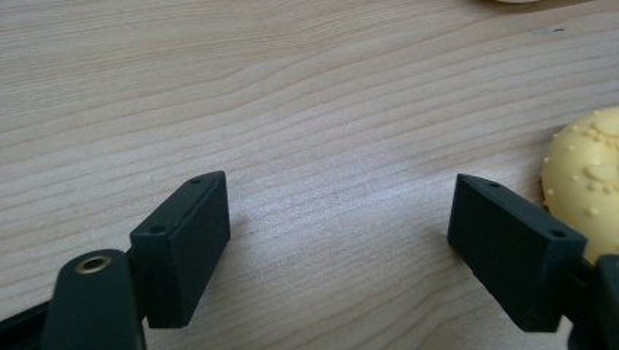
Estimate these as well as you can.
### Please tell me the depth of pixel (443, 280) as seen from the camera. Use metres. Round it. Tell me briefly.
The camera sees pixel (443, 280) at a depth of 0.10 metres.

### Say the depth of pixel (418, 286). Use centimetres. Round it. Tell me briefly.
The camera sees pixel (418, 286) at a depth of 10 centimetres.

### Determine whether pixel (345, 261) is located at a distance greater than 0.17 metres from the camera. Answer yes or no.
no

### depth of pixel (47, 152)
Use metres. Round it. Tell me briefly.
Seen from the camera, pixel (47, 152) lies at a depth of 0.12 metres.

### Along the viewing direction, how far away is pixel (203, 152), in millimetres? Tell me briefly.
In this image, the depth of pixel (203, 152) is roughly 119 millimetres.

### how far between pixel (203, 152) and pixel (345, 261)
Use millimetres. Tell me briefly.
A straight line from pixel (203, 152) to pixel (345, 261) would be 65 millimetres long.

